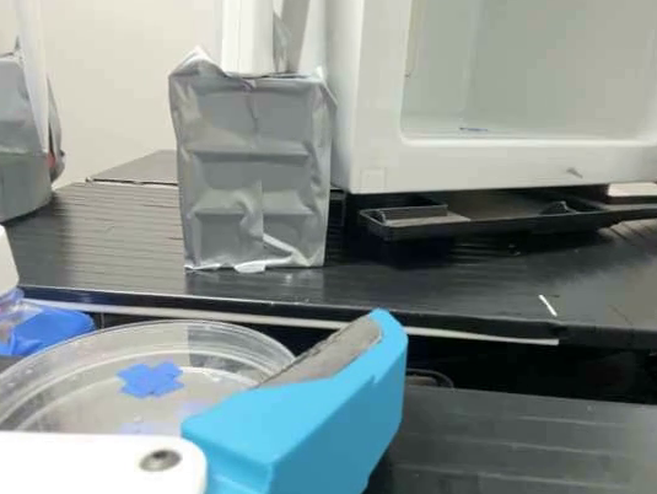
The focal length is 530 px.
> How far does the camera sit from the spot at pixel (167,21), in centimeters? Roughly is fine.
106 centimeters.
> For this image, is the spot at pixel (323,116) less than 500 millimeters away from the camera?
Yep.
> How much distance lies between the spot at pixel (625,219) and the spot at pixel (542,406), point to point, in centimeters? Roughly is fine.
29 centimeters.
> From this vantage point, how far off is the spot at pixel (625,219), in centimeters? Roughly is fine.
42 centimeters.
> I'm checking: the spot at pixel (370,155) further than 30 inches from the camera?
Nope.
